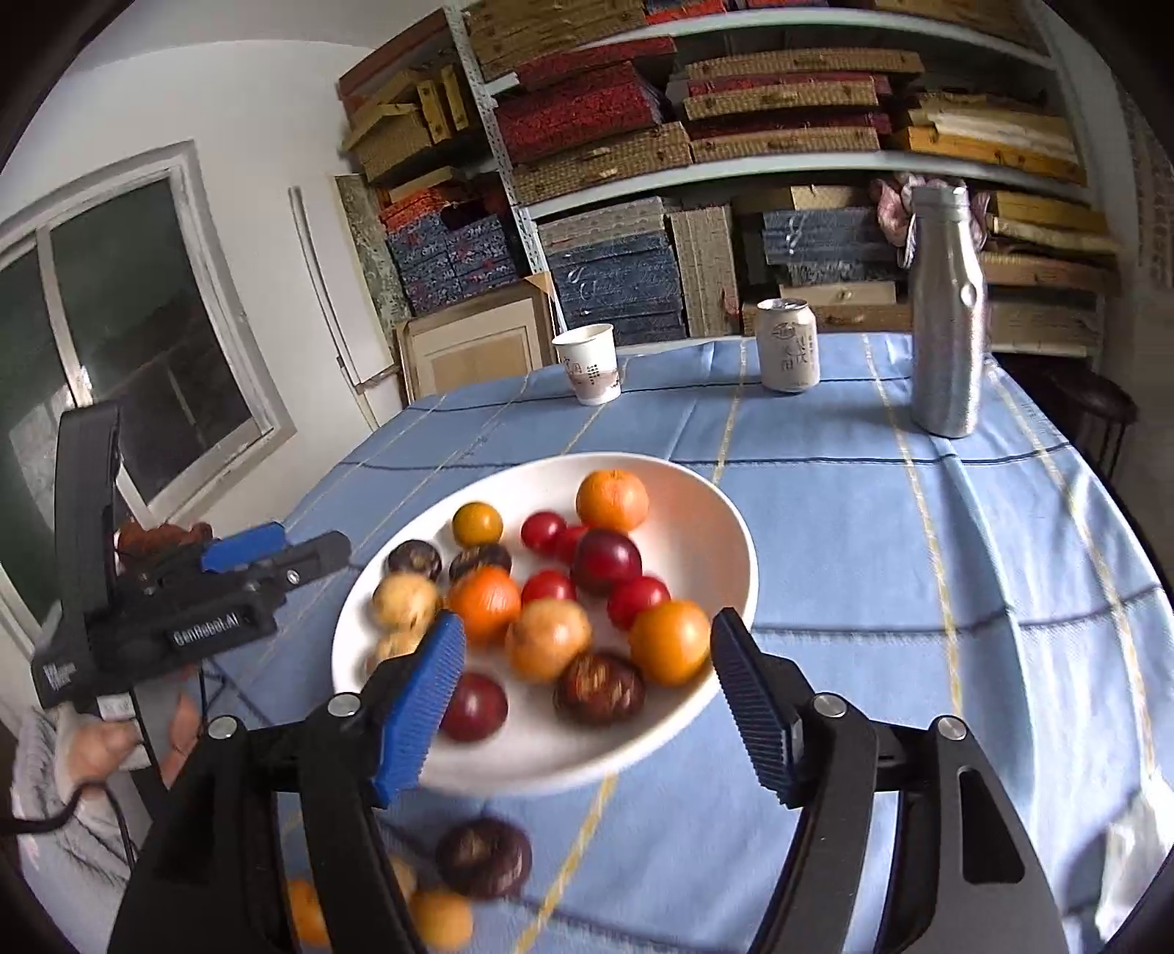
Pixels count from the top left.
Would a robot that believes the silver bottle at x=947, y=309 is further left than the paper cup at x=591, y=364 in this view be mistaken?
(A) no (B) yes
(B) yes
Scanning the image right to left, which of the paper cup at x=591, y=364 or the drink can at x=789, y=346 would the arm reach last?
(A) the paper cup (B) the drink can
(A) the paper cup
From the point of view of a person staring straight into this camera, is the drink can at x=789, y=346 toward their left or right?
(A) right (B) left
(B) left
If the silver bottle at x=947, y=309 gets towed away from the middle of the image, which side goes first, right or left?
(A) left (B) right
(B) right
